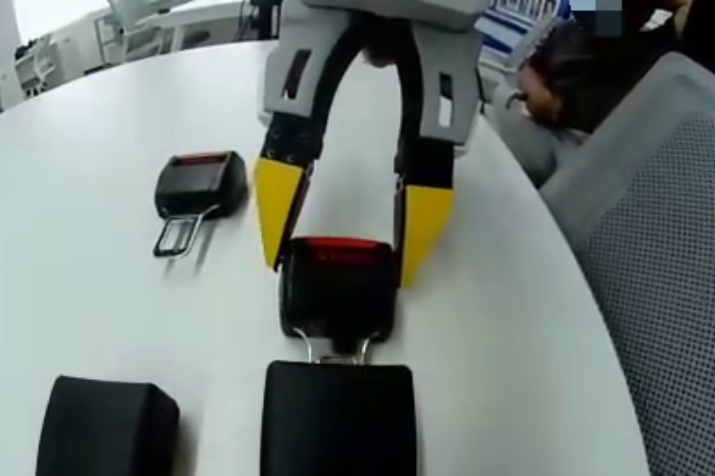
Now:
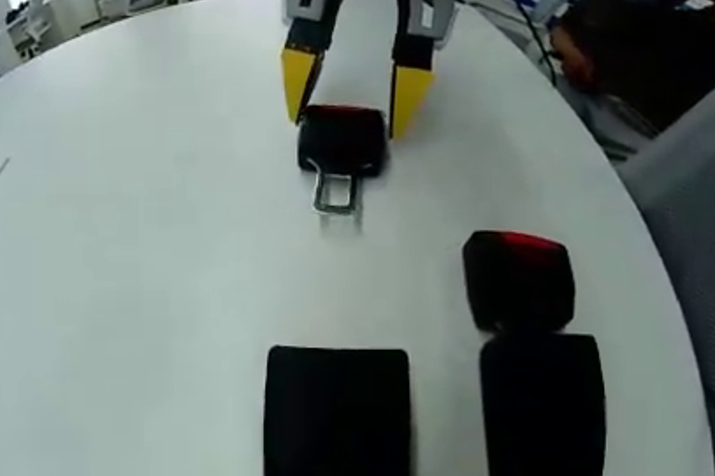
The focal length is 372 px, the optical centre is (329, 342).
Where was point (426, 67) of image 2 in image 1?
moved
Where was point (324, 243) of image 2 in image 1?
[162, 286]
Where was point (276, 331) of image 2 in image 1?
[103, 365]
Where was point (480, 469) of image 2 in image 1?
out of view
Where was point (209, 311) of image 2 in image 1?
[61, 346]
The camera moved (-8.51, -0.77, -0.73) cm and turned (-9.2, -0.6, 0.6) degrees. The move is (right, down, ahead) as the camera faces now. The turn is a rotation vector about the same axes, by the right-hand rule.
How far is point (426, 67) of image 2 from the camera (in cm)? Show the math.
Match in image 1: it moved, so can't triangulate
Depth by eye ≈ 16.9 cm
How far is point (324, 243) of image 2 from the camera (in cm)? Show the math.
Match in image 1: (162, 286)
Lens distortion: too large to triangulate
Depth by eye ≈ 18.4 cm
